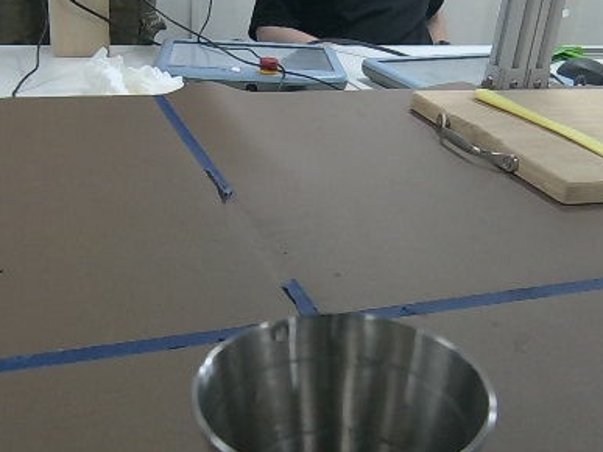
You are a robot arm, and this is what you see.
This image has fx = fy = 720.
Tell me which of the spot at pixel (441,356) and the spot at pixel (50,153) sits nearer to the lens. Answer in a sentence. Comparing how far the spot at pixel (441,356) and the spot at pixel (50,153) are from the camera, the nearer is the spot at pixel (441,356).
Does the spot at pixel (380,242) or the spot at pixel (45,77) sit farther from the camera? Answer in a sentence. Of the pair the spot at pixel (380,242) and the spot at pixel (45,77), the one farther out is the spot at pixel (45,77).
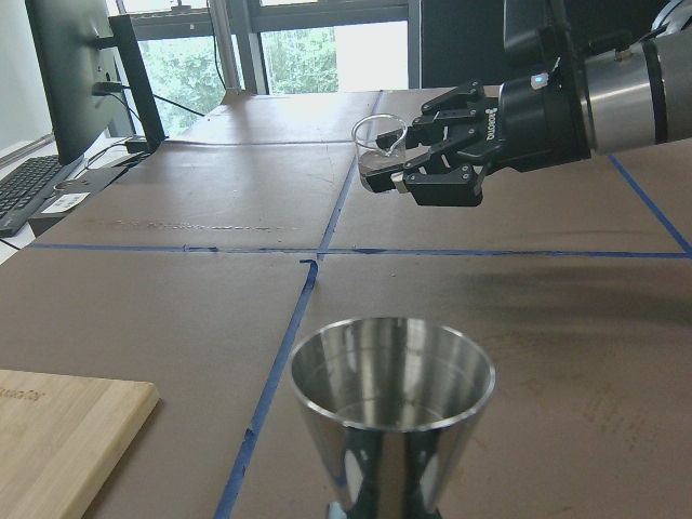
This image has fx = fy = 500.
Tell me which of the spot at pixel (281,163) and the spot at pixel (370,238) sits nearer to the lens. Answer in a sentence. Comparing how far the spot at pixel (281,163) and the spot at pixel (370,238) are from the camera, the nearer is the spot at pixel (370,238).
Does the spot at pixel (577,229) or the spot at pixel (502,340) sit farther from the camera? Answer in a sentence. Of the pair the spot at pixel (577,229) and the spot at pixel (502,340), the one farther out is the spot at pixel (577,229).
